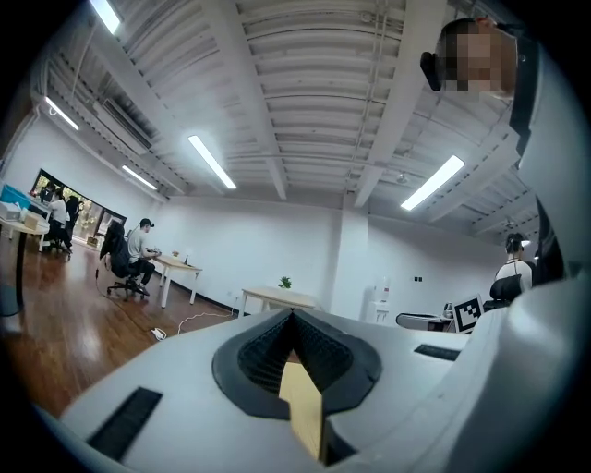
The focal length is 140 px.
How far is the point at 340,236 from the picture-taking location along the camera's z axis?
2.765 metres

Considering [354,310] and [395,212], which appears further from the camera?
[395,212]

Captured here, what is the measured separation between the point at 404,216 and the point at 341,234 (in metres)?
1.631

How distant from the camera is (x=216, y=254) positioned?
2.999 meters

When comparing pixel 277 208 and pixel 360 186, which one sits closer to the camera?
pixel 360 186

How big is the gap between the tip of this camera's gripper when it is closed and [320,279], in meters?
2.646

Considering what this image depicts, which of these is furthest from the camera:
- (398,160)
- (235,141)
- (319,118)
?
(235,141)

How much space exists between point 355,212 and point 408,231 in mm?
1343

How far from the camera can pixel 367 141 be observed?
1.624m

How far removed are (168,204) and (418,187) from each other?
6.390 meters

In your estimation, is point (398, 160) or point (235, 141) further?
point (235, 141)

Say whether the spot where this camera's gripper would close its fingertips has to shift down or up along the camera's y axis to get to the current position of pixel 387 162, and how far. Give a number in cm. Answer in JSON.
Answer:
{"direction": "up", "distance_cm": 101.4}

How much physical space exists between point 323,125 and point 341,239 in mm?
1897

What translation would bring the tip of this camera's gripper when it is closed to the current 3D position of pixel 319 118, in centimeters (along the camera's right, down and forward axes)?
(31.0, -156.3, 136.2)

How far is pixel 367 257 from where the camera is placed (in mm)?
2561

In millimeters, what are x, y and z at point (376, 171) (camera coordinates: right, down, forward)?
(1137, -910, 1702)

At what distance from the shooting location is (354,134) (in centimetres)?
157.4

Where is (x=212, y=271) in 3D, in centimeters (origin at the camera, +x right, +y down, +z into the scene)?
(-189.7, 81.0, 290.6)

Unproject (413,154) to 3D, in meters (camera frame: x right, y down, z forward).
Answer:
(1.746, -1.207, 1.529)

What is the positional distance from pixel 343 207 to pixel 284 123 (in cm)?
185.4

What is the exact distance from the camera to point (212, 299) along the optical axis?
2.728 m

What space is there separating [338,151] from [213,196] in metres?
3.297

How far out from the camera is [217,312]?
7.624 ft

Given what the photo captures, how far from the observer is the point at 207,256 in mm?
3018

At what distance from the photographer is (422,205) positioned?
258.4 centimetres

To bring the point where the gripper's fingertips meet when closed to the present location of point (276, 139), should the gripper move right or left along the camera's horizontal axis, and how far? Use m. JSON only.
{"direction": "left", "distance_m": 0.297}

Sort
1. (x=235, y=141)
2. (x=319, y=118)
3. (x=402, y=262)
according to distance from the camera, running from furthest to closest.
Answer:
(x=402, y=262), (x=235, y=141), (x=319, y=118)
